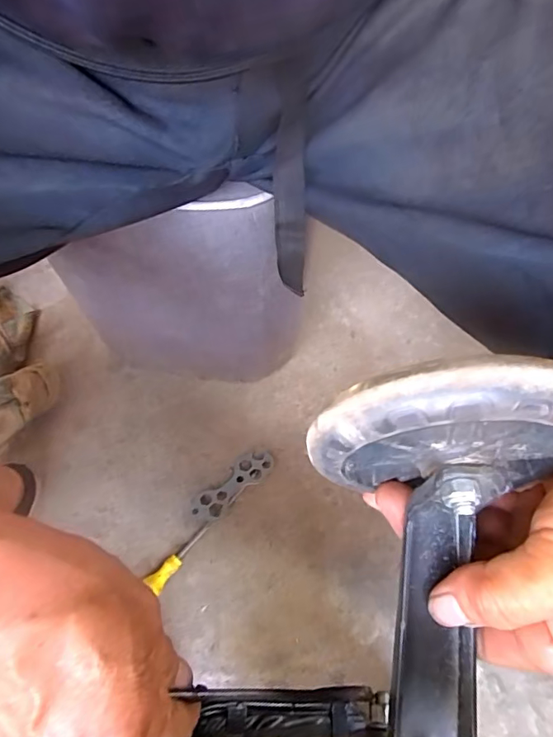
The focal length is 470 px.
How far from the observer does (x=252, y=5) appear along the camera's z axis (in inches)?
8.23

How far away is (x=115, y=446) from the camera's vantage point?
2.096ft

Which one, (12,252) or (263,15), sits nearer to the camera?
(263,15)

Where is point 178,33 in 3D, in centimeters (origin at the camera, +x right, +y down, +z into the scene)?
(-4.4, -15.1, 21.7)

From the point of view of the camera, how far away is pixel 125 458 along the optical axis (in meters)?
0.628

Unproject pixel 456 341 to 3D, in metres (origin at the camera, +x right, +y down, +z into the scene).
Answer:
(0.269, -0.041, 0.697)

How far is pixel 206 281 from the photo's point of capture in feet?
1.580

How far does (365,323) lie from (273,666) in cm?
47.0

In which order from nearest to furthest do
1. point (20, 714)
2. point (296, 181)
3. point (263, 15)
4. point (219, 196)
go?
point (20, 714) < point (263, 15) < point (296, 181) < point (219, 196)

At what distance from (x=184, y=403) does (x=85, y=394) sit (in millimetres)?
152

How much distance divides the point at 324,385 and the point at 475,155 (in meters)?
0.431

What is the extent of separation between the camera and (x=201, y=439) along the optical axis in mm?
645

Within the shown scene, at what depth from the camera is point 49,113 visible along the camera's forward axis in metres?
0.293

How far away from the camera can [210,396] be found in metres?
0.677

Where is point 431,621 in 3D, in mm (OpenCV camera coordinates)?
(62, 102, 188)

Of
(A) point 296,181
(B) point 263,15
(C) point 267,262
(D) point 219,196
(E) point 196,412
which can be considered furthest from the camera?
(E) point 196,412

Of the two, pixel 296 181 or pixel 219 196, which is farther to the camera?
pixel 219 196

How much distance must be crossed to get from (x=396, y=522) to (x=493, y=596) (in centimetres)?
4.4

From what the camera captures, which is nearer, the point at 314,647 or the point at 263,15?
the point at 263,15

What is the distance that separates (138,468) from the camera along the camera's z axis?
0.620 meters

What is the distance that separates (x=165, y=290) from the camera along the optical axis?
0.497 meters

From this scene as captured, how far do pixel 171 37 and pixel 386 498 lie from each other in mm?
226

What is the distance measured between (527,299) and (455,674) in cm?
19.7
